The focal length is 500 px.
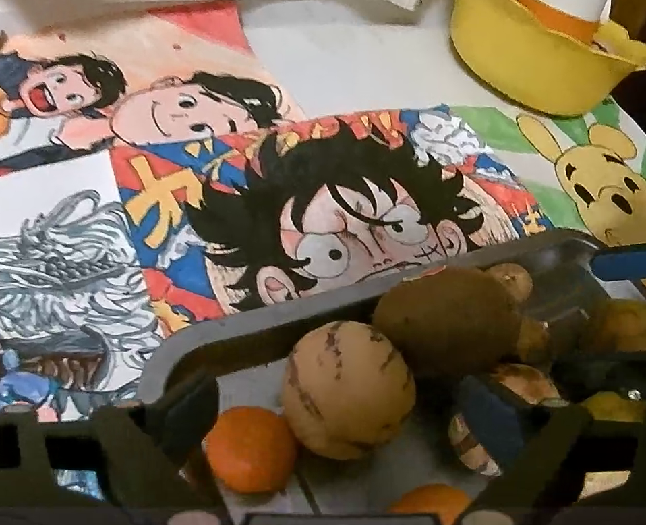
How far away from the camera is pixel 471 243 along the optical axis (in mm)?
299

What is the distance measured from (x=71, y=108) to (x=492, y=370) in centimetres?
29.7

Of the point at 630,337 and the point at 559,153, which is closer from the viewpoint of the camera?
the point at 630,337

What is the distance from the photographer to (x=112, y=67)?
326mm

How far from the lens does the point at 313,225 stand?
10.77 inches

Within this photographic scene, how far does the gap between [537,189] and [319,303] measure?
0.690 ft

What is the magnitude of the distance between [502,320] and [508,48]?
284 millimetres

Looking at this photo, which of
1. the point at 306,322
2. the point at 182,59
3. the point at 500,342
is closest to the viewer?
the point at 500,342

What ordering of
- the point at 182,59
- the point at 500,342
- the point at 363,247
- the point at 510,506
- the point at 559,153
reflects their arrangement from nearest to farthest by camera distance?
the point at 510,506 → the point at 500,342 → the point at 363,247 → the point at 182,59 → the point at 559,153

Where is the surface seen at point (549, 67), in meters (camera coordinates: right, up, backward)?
(0.189, 0.163, -0.366)

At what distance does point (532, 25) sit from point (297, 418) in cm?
34.1

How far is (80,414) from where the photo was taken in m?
0.177

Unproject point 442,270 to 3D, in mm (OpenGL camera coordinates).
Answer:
(49, -3, -203)

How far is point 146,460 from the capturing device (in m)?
0.079

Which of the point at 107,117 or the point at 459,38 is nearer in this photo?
the point at 107,117

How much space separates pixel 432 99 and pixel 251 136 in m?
0.172

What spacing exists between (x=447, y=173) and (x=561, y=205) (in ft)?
0.309

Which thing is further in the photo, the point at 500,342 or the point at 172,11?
the point at 172,11

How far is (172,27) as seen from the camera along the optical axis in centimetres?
36.1

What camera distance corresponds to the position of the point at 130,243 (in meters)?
0.238

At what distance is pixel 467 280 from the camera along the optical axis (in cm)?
19.9

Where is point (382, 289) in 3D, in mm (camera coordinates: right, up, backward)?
(29, -13, -241)

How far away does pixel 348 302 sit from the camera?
0.232 metres
